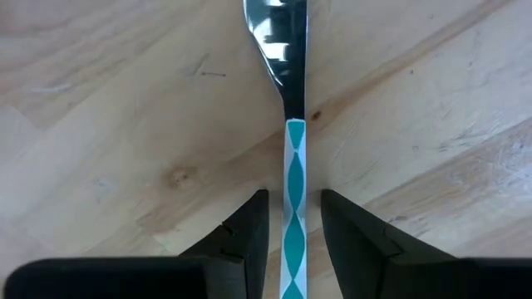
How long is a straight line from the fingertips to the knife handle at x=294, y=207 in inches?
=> around 0.3 inches
